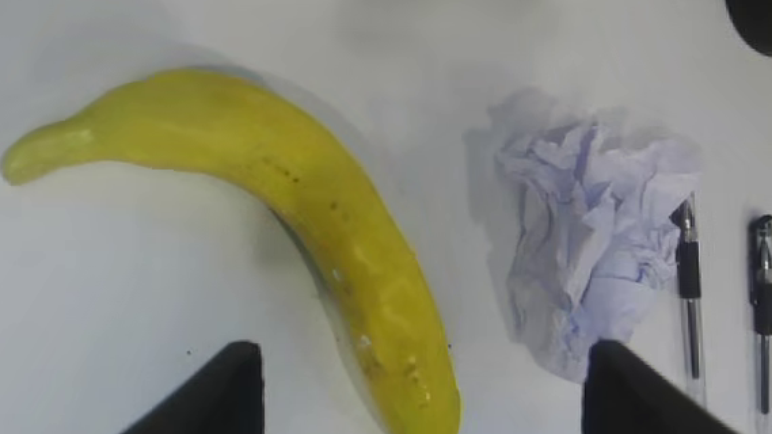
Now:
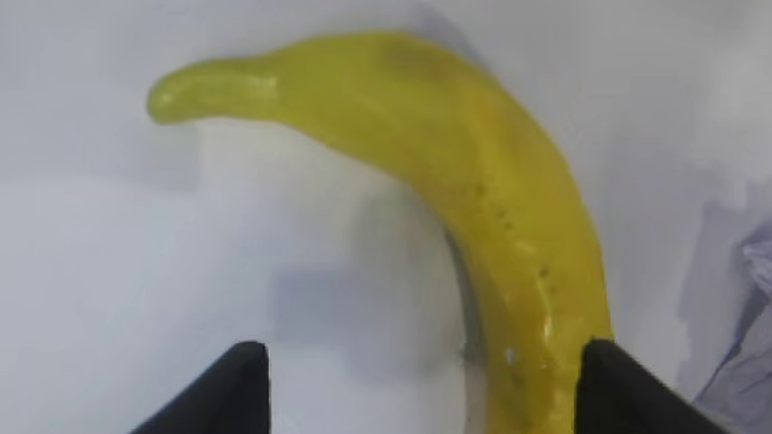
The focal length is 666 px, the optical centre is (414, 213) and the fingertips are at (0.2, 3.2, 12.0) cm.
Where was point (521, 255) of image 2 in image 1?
[312, 198]
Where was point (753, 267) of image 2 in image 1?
[505, 167]
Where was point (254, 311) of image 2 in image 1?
[129, 299]
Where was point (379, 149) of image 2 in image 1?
[183, 154]
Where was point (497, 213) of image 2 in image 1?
[283, 173]
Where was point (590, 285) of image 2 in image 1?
[371, 205]
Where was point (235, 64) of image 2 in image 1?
[58, 126]
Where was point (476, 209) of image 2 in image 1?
[268, 175]
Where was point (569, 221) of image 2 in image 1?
[339, 166]
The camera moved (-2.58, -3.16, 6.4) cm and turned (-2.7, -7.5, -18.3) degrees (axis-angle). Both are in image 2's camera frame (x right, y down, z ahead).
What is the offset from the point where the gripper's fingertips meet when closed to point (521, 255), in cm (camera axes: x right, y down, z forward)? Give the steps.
Same point in image 1: (312, 198)
Lens distortion: small
With the camera's turn undone = (312, 198) rotated by (2.7, 7.5, 18.3) degrees = (413, 150)
Shift in x = 413 − 521 = -108 px
Pixels from centre = 413 − 414 = -1 px
Depth = (focal length × move right − pixels from centre × move ahead) / shift = (666 × (-2.58) − (-1) × 6.4) / (-108) = (-1718.28 − (-6.4)) / (-108) = -1711.88 / (-108) = 15.9 cm
Right of the camera = (x − centre x) × depth / focal length = (521 − 414) × 15.9 / 666 = 2.6 cm
Down from the camera = (y − centre y) × depth / focal length = (255 − 213) × 15.9 / 666 = 1.0 cm
From the fingertips = (right, down, depth) − fingertips = (2.6, 1.0, 15.9) − (0.2, 3.2, 12.0) = (2.4, -2.2, 3.9) cm
Is that point where the fingertips would close? no
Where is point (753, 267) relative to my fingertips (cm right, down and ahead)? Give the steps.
Same point in image 1: (505, 167)
Lens distortion: small
With the camera's turn undone = (505, 167) rotated by (2.7, 7.5, 18.3) degrees = (610, 180)
Shift in x = 610 − 753 = -143 px
Pixels from centre = 610 − 414 = 196 px
Depth = (focal length × move right − pixels from centre × move ahead) / shift = (666 × (-2.58) − 196 × 6.4) / (-143) = (-1718.28 − 1254.4) / (-143) = -2972.68 / (-143) = 20.8 cm
Right of the camera = (x − centre x) × depth / focal length = (753 − 414) × 20.8 / 666 = 10.6 cm
Down from the camera = (y − centre y) × depth / focal length = (267 − 213) × 20.8 / 666 = 1.7 cm
From the fingertips = (right, down, depth) − fingertips = (10.6, 1.7, 20.8) − (0.2, 3.2, 12.0) = (10.4, -1.5, 8.8) cm
Is that point where the fingertips would close? no
